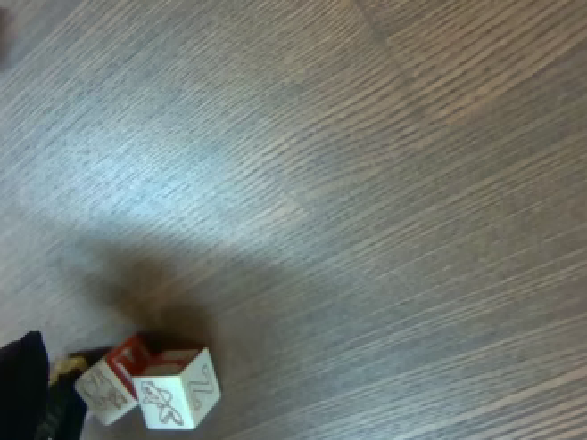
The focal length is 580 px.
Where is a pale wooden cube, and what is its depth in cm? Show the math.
Pixel: (175, 385)
Edges: (168, 351), (187, 429)
Span in the image = sqrt((187 - 168)^2 + (429 - 351)^2) = 80 px
Physical span: about 4.1 cm
Depth = focal length * physical span / span in the image = 580 * 4.1 / 80 = 29.7 cm
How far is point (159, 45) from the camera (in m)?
0.28
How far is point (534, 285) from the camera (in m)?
0.25
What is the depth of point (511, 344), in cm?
25.9
